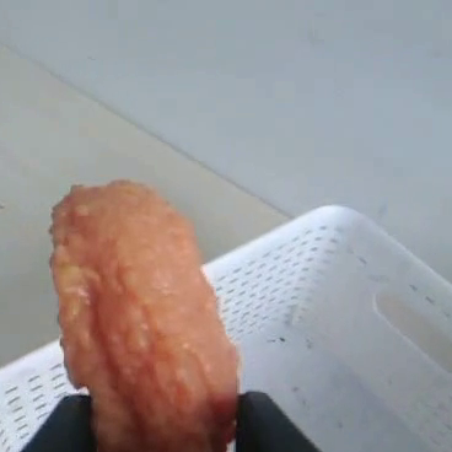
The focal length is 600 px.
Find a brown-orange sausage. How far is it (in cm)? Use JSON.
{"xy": [146, 333], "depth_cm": 10.5}
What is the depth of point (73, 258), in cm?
11.6
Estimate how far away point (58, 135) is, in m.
0.464
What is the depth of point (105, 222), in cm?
11.6
